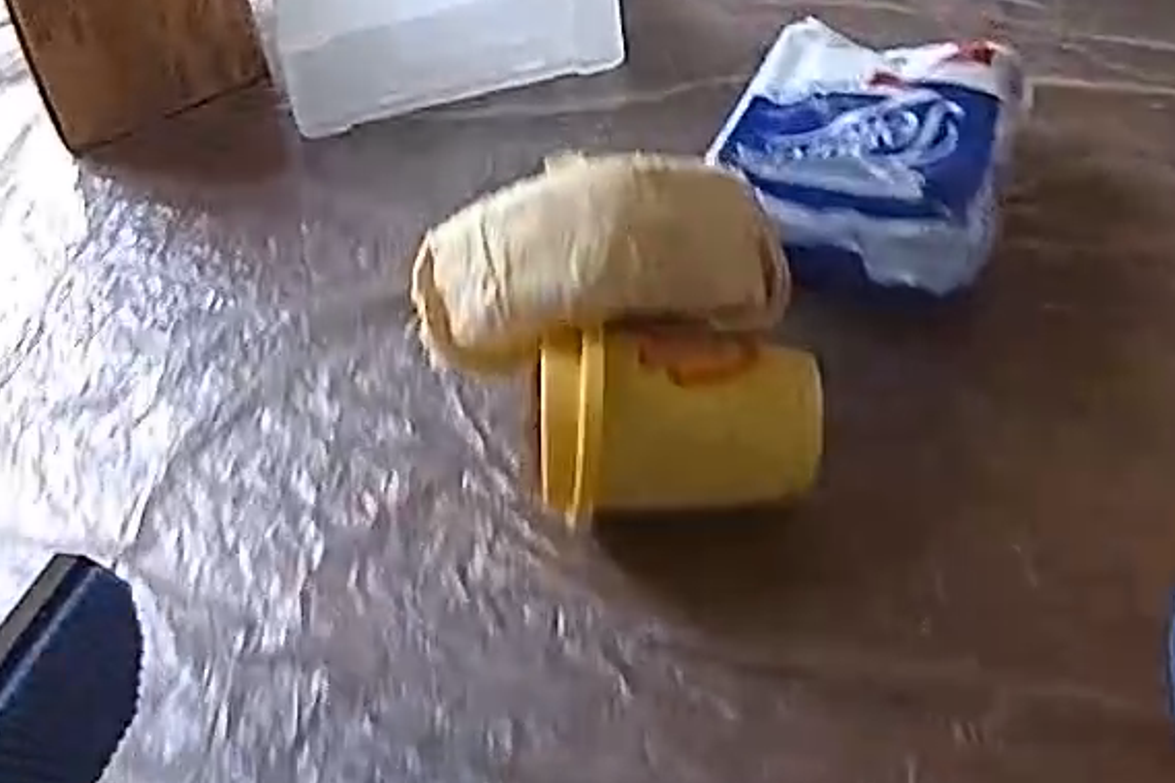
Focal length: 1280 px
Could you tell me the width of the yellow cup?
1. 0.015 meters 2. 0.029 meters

2. 0.029 meters

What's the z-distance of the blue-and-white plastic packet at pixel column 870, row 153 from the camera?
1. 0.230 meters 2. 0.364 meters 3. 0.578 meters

1. 0.230 meters

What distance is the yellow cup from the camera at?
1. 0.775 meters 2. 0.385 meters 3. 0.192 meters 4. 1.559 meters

3. 0.192 meters

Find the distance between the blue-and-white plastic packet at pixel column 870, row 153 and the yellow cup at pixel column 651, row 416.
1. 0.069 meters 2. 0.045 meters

1. 0.069 meters

